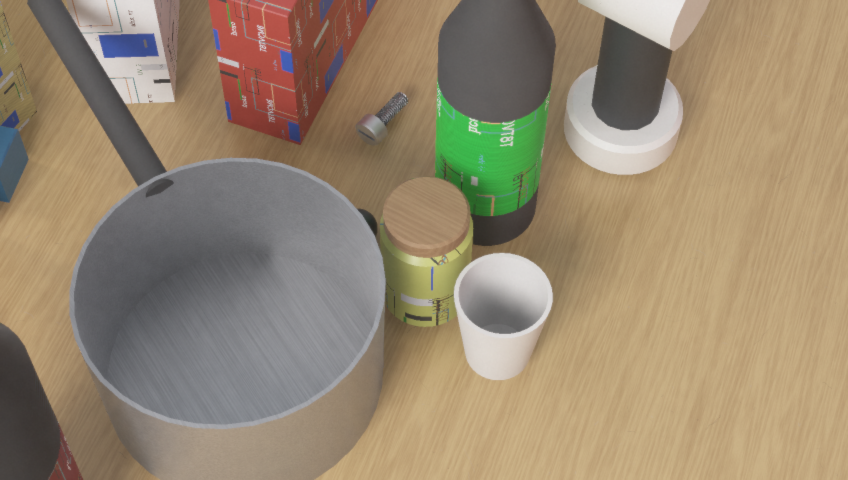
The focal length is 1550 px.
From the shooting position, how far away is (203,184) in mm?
1051

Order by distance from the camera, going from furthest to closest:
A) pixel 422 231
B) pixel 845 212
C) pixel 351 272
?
pixel 845 212, pixel 351 272, pixel 422 231

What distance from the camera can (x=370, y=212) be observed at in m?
1.15

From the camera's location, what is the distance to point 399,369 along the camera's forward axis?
3.547 feet

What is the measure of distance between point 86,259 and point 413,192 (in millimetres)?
218

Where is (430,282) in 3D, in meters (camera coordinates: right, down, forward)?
(0.004, 0.029, 1.042)

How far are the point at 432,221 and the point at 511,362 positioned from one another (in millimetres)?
113

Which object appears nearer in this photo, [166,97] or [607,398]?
[607,398]

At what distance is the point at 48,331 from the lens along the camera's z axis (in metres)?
1.09

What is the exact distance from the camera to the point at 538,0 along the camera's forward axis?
126.5cm

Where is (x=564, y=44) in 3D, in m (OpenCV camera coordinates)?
(0.112, -0.156, 1.240)

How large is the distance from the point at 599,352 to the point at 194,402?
11.18 inches

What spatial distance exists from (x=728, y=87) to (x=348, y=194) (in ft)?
1.03

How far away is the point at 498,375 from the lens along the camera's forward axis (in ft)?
3.51

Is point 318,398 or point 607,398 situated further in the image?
point 607,398

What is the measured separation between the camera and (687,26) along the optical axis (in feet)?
3.45

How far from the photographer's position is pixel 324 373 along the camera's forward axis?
3.525 feet

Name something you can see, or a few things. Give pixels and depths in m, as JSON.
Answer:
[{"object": "jar", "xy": [424, 249], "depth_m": 1.011}, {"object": "pot", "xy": [223, 304], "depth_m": 1.104}]
